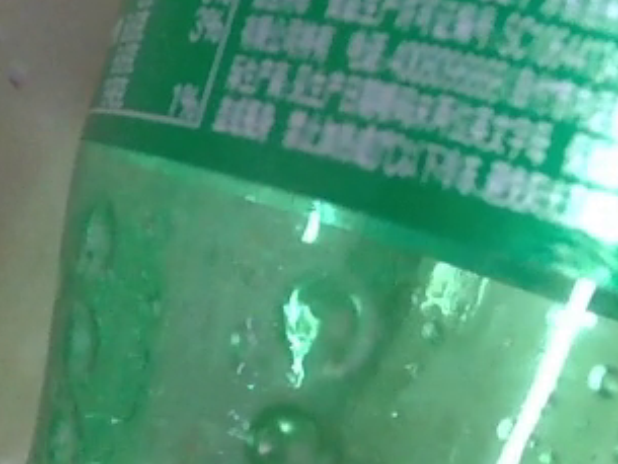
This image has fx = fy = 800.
Find the distance between the point at (x=606, y=290) and the point at (x=223, y=412). Answer in meters. Tell me briefly.
Taking depth into account, the point at (x=606, y=290) and the point at (x=223, y=412) are 0.029 meters apart.
Find the distance between the point at (x=475, y=416) and the point at (x=150, y=15). Answer in meters. Tell me briefly.
The distance separating the point at (x=475, y=416) and the point at (x=150, y=15) is roughly 0.043 meters.
If I'm looking through this camera, how far away is the point at (x=150, y=15)? Answer in meters. Tell me briefly.
The depth of the point at (x=150, y=15) is 0.069 meters.
Work out how far the point at (x=223, y=412) is from the camera's viewpoint. Answer in meters. Tell me briefly.
Seen from the camera, the point at (x=223, y=412) lies at a depth of 0.060 meters.
Can you tell how far the point at (x=92, y=280) is from the camera? Answer in meters. Tell me briefly.
The estimated depth of the point at (x=92, y=280) from the camera is 0.068 meters.
